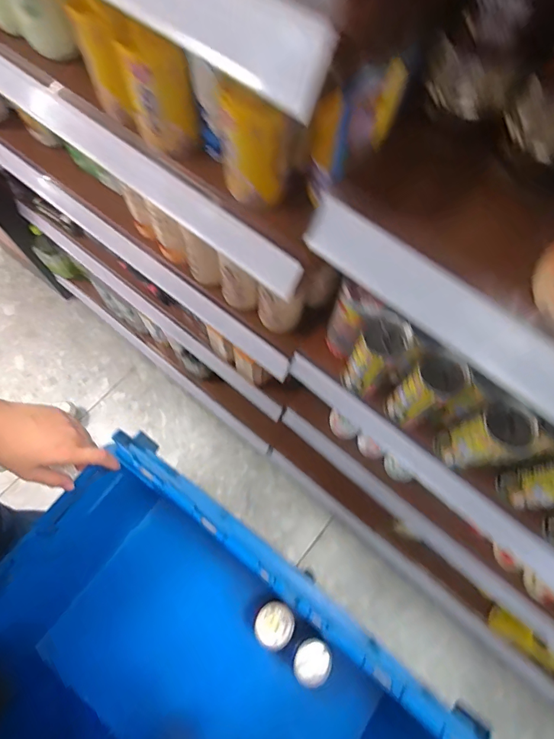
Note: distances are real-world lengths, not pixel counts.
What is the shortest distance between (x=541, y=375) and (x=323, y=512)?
3.254 ft

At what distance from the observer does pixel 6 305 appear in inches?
54.93

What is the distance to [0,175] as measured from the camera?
3.218 ft

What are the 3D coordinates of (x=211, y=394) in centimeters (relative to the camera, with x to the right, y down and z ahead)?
(-20.2, 7.7, 124.4)

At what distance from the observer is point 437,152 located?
0.322m

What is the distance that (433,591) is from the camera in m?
1.062

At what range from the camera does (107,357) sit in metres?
1.335

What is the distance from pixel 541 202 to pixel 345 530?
1.039 meters

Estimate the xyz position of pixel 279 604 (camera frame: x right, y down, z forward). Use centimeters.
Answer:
(0.4, 36.6, 63.3)

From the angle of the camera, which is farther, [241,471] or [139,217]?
[241,471]

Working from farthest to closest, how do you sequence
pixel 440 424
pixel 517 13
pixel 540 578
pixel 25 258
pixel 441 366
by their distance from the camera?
pixel 25 258 > pixel 540 578 > pixel 440 424 > pixel 441 366 > pixel 517 13

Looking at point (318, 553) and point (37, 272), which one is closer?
point (318, 553)

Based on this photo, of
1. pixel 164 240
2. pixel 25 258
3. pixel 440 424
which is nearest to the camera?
pixel 440 424

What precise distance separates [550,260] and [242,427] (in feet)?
3.359

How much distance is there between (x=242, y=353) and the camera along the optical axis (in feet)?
2.456

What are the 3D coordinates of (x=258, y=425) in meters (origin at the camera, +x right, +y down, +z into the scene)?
(-0.054, 0.163, 1.183)

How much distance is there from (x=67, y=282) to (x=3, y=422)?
93.5 centimetres

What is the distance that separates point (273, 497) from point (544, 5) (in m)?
1.141

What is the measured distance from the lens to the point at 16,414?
41.9 centimetres

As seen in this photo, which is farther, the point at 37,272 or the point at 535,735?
the point at 37,272

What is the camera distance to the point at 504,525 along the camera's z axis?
671 millimetres

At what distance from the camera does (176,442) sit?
1.274 meters

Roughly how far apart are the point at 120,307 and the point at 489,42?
1064mm
